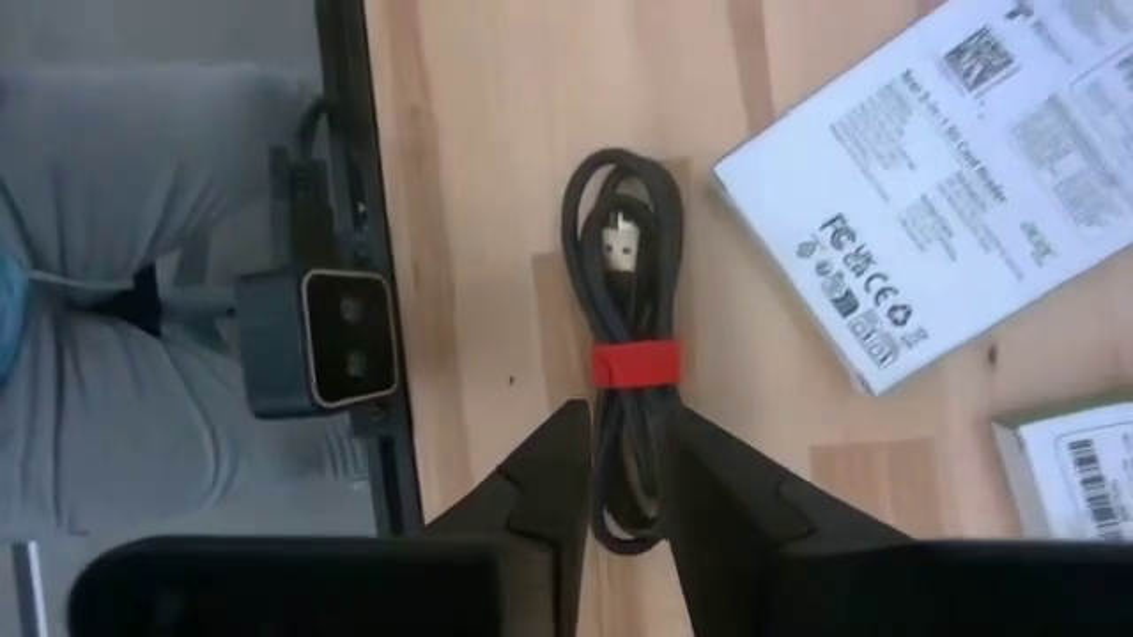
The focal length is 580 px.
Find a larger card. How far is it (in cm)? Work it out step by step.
Pixel: (930, 197)
Opposite edges: (890, 41), (1054, 287)
Apparent size = sqrt((1054 - 890)^2 + (287 - 41)^2) = 296 px
Actual size ≈ 8.2 cm
Depth = focal length * actual size / apparent size = 580 * 8.2 / 296 = 16.1 cm
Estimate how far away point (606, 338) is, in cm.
18.1
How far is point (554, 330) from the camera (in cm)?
20.3
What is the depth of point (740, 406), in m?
0.191
